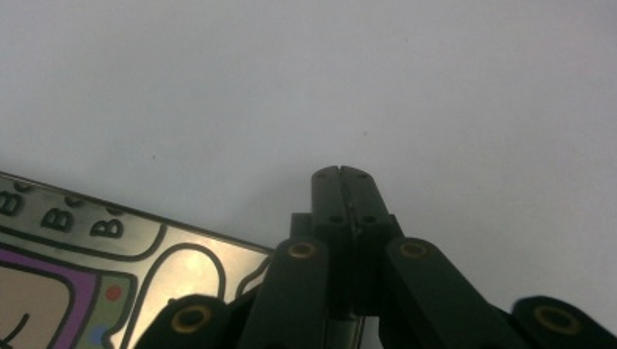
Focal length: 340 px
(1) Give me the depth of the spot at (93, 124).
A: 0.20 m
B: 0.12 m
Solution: B
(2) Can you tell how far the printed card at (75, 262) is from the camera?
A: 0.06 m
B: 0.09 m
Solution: B
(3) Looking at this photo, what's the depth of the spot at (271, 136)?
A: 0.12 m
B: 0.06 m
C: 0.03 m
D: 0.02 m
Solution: A
